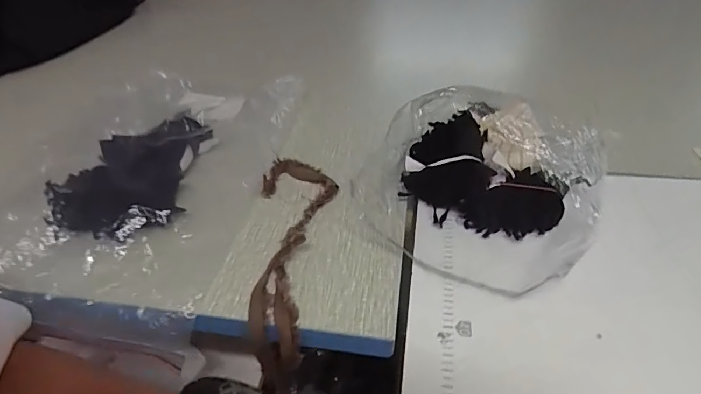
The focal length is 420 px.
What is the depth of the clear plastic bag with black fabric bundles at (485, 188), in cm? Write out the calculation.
Edges: (373, 154), (590, 245)
Physical size ≈ 19.2 cm
Apparent size = √((590 − 373)² + (245 − 154)²) = 235 px
Depth = focal length × physical size / apparent size = 420 × 19.2 / 235 = 34.3 cm
